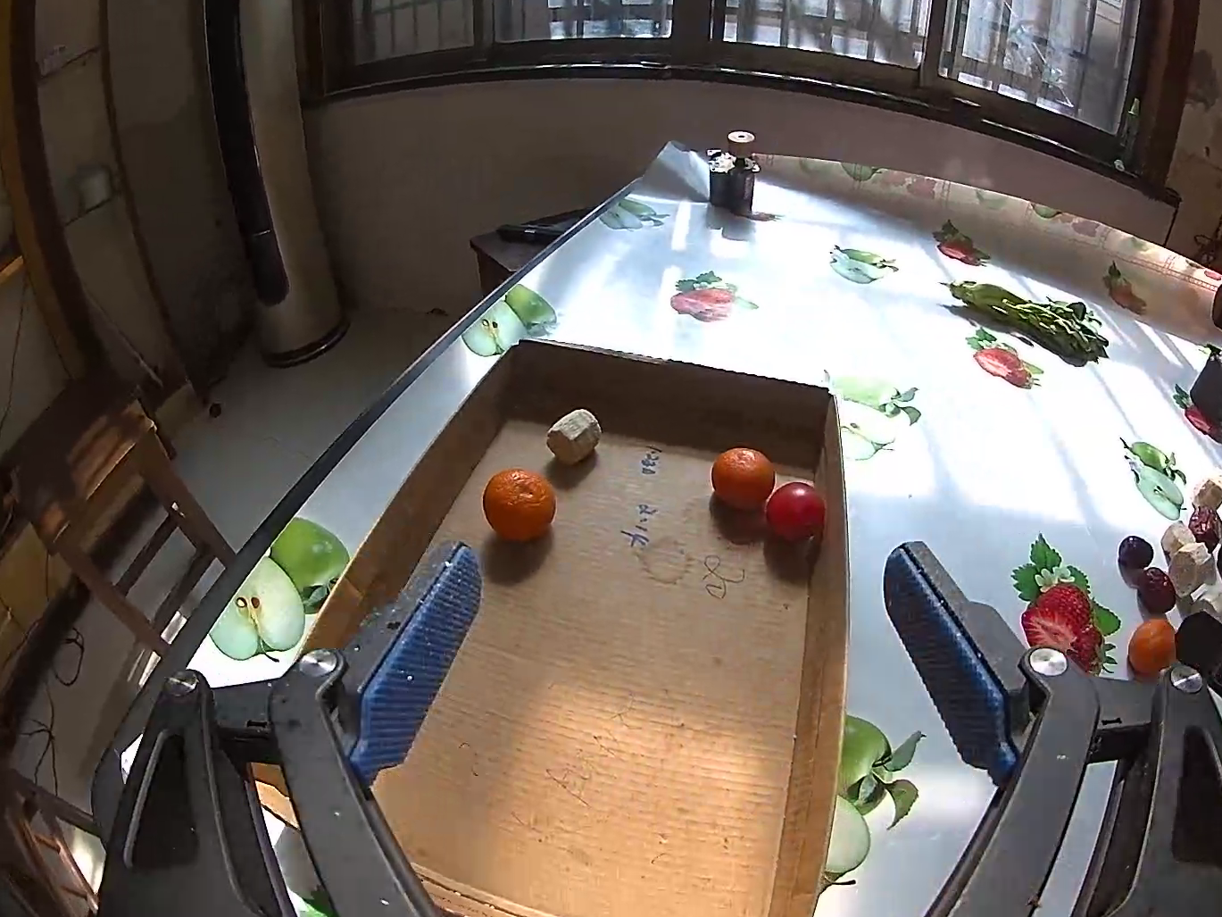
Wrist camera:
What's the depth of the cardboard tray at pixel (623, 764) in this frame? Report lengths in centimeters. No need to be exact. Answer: 18 centimeters
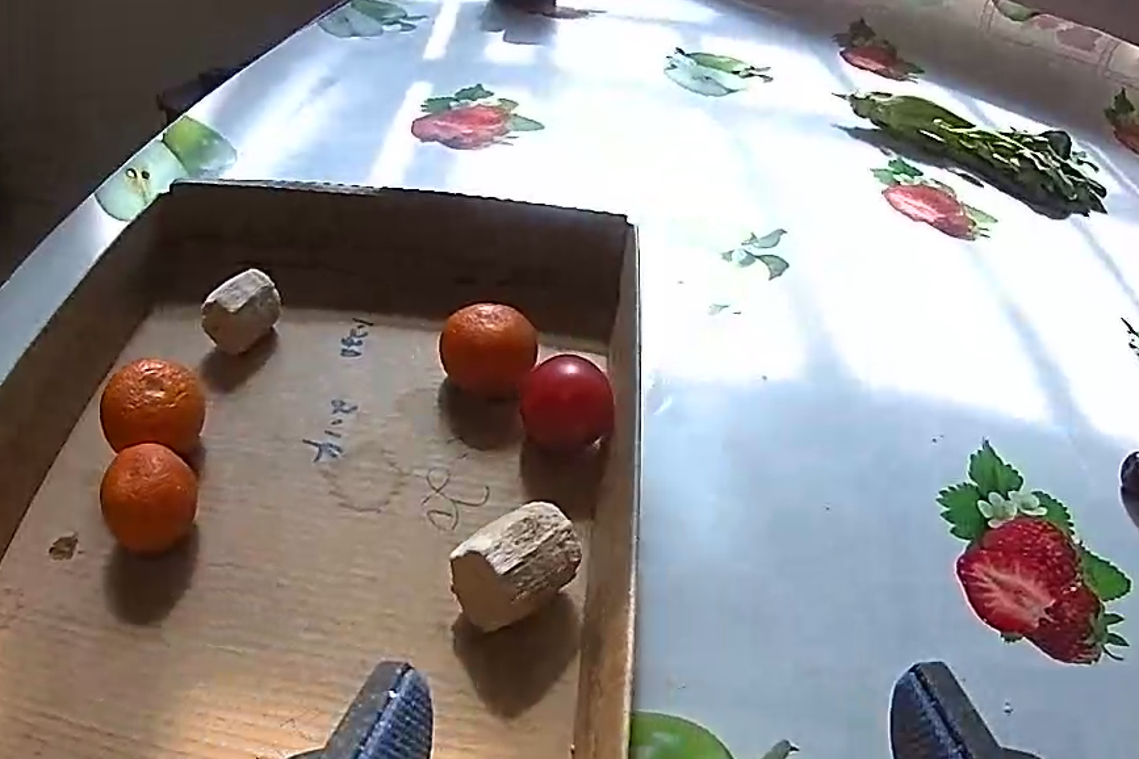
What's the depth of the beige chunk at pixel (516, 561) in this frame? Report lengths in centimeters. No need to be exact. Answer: 20 centimeters
